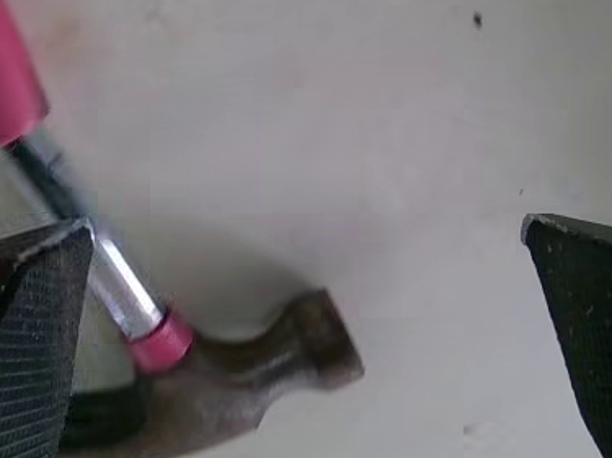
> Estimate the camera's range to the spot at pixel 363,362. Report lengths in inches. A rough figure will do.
6 inches
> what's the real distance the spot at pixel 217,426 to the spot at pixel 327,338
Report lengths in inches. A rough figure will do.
1 inch
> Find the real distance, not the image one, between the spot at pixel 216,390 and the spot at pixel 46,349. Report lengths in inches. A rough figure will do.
2 inches
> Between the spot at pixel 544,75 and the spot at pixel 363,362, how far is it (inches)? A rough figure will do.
3 inches
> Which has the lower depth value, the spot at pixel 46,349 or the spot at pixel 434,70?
the spot at pixel 46,349
